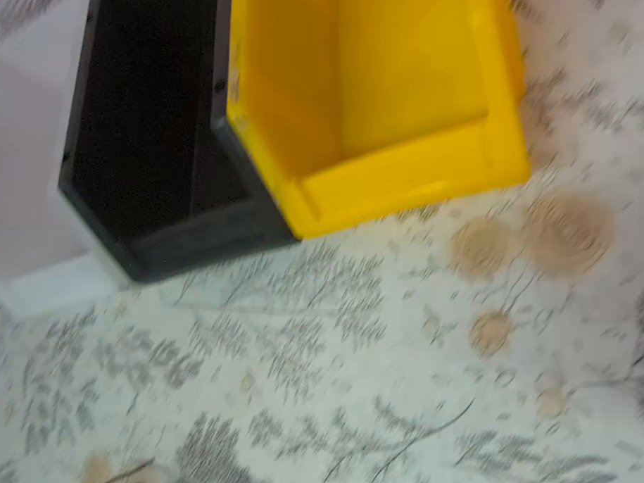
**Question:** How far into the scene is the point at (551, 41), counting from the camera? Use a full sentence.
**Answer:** As far as I can tell, the point at (551, 41) is 22 centimetres from the camera.

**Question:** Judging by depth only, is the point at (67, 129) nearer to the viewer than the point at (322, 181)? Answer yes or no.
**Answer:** No.

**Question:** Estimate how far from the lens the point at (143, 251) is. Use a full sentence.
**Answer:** Along the camera's viewing axis, the point at (143, 251) is 30 centimetres out.

